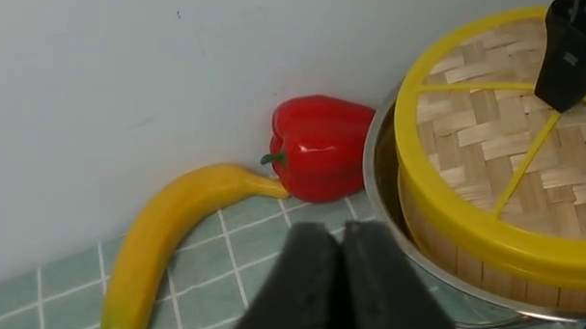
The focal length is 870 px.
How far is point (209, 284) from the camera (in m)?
0.611
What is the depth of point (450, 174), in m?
0.515
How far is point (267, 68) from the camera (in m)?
0.646
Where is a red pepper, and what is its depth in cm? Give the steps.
Location: (321, 122)
Edge pixels: (308, 200), (324, 95)
Apparent size = √((324 − 308)² + (200 − 95)²) = 106 px
True size ≈ 7.7 cm
Depth = focal length × true size / apparent size = 870 × 7.7 / 106 = 63.2 cm
